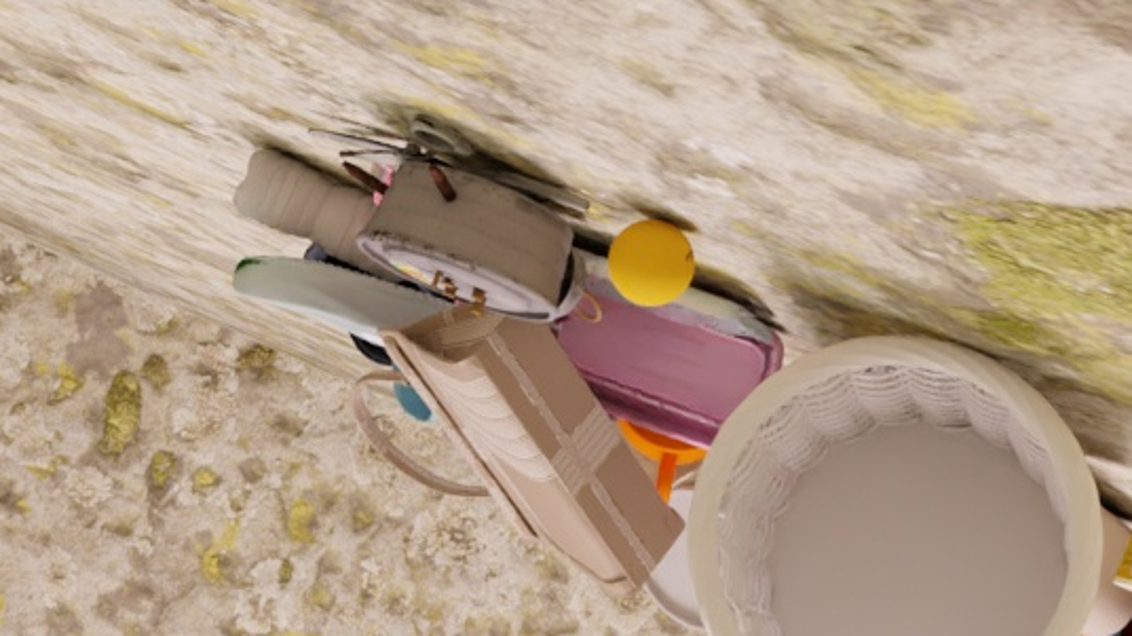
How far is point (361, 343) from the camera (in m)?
1.281
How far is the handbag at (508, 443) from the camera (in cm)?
111.3
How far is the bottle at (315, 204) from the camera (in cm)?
116.7
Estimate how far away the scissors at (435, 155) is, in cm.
95.7
